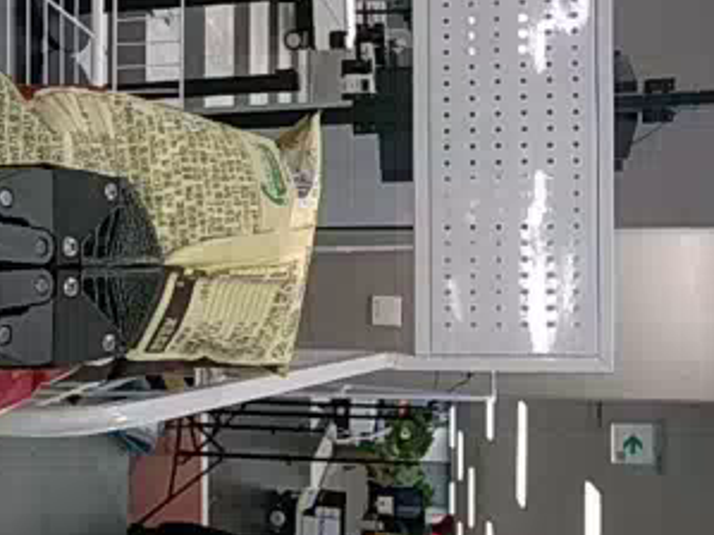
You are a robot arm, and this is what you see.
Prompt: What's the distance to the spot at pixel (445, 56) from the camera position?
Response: around 0.52 metres

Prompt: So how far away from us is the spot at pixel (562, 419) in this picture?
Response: around 3.10 metres

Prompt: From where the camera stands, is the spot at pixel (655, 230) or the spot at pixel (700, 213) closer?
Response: the spot at pixel (655, 230)

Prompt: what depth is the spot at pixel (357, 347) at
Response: around 2.23 metres

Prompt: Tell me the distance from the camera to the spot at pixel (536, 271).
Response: around 0.52 metres

